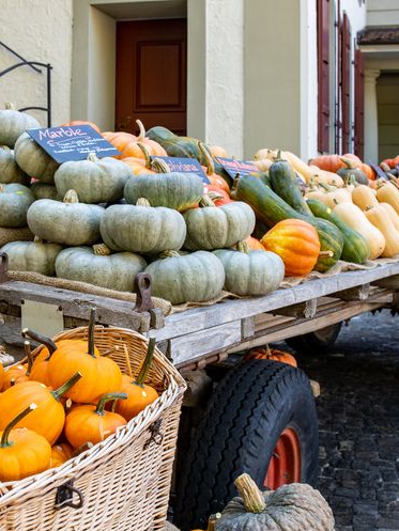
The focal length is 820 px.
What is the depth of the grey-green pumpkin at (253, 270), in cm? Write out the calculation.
Opposite edges: (224, 273), (284, 273)
Real size ≈ 20.0 cm
Size in pixels = 284 - 224 = 60 px
Depth = focal length * real size / size in pixels = 820 * 20.0 / 60 = 273.3 cm
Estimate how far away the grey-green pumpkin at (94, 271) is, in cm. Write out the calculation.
Opposite edges: (56, 255), (138, 274)
Real size ≈ 27.0 cm
Size in pixels = sqrt((138 - 56)^2 + (274 - 255)^2) = 84 px
Depth = focal length * real size / size in pixels = 820 * 27.0 / 84 = 263.6 cm
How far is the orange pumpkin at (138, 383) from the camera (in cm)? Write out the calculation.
Opposite edges: (153, 338), (127, 421)
Real size ≈ 19.7 cm
Size in pixels = sqrt((153 - 127)^2 + (421 - 338)^2) = 87 px
Depth = focal length * real size / size in pixels = 820 * 19.7 / 87 = 185.7 cm
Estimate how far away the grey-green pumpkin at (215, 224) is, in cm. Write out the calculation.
Opposite edges: (185, 223), (255, 223)
Real size ≈ 24.2 cm
Size in pixels = 255 - 185 = 70 px
Depth = focal length * real size / size in pixels = 820 * 24.2 / 70 = 283.5 cm
